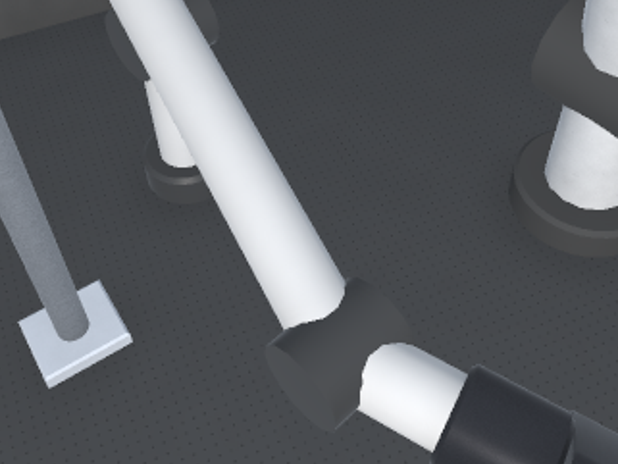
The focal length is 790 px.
How far away from the viewer does the spot at column 91, row 364 sit, in cm? -> approximately 62.4 centimetres
How far away from the viewer does the spot at column 83, row 20 sit, in cm? -> approximately 87.8 centimetres
How far away from the viewer does the spot at column 114, row 347 sit, in cm? -> approximately 62.6 centimetres
How far away from the viewer does the spot at column 522, row 56 sit, in cm? -> approximately 82.8 centimetres
